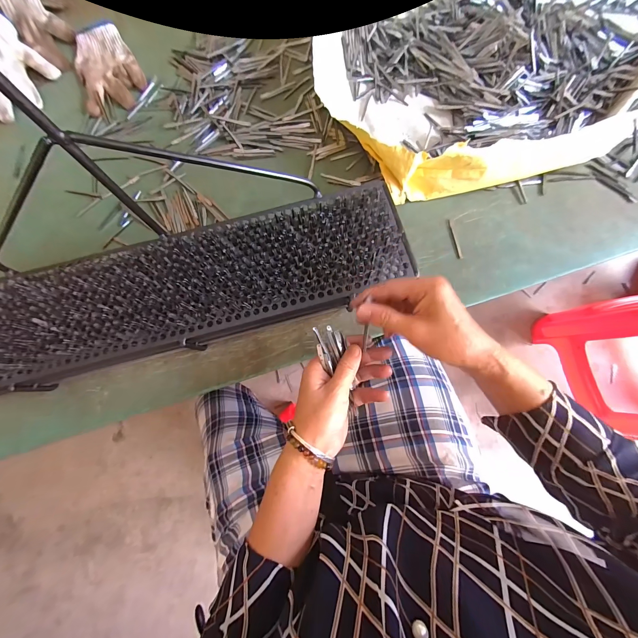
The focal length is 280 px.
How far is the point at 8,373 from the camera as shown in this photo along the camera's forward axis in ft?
1.128

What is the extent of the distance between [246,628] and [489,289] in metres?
0.470

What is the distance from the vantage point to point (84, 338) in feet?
1.116

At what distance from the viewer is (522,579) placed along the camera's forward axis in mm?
206

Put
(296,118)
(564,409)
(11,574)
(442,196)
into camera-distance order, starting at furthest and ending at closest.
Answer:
1. (11,574)
2. (296,118)
3. (442,196)
4. (564,409)

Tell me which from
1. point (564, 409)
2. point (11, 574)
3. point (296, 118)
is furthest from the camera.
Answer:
point (11, 574)

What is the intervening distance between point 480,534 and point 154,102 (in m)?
0.772

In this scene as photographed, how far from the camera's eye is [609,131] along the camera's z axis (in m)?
0.425

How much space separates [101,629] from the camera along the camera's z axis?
2.962 feet

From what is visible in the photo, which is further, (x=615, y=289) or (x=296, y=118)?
(x=615, y=289)

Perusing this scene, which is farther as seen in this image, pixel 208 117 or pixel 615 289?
pixel 615 289

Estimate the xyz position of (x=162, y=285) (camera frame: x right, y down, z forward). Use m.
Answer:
(-0.193, -0.041, 0.350)

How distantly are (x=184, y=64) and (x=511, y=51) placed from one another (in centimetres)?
55.8

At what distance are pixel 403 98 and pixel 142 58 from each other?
496 mm

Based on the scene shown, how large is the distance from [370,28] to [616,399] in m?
1.289

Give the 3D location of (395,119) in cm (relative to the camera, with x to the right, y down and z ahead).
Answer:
(12.9, -33.9, 48.2)

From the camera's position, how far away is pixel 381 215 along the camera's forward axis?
365 mm

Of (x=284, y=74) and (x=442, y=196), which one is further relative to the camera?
(x=284, y=74)

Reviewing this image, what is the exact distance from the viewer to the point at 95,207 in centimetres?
45.5

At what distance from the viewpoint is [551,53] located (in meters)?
0.456

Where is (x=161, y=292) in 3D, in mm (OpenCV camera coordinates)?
(-194, -33, 351)

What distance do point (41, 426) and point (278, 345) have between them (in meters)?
0.379

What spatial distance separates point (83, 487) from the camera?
0.965 meters
